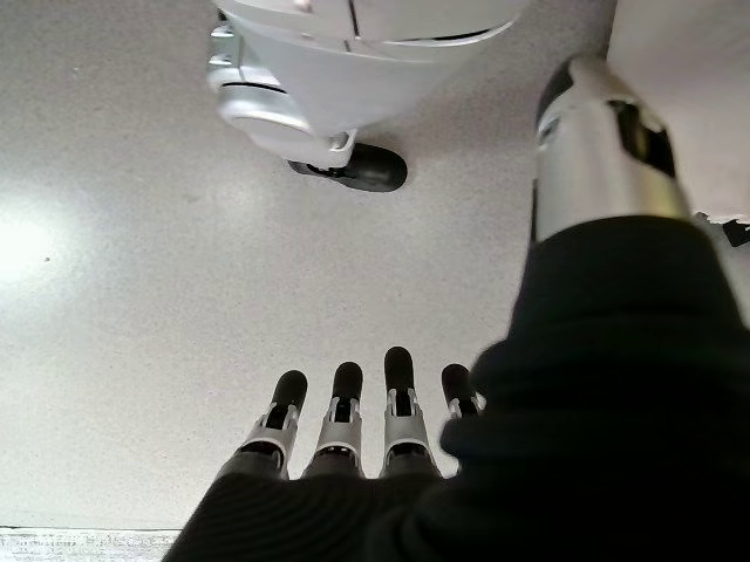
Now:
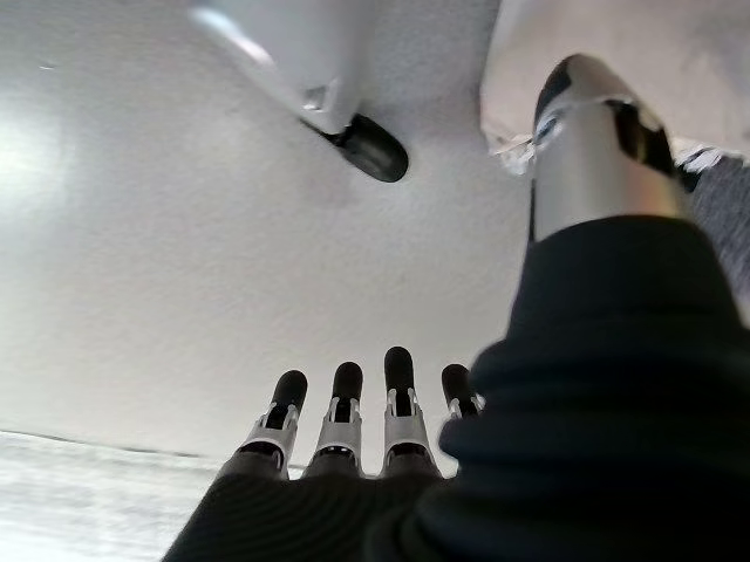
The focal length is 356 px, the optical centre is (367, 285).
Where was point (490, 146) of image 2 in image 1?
hidden
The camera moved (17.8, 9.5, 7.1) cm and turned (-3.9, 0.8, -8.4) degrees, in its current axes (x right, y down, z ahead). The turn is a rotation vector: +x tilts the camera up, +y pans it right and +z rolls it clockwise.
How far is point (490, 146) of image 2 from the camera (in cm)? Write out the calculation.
Match in image 1: hidden, so can't triangulate
Depth by eye ≈ 48.0 cm
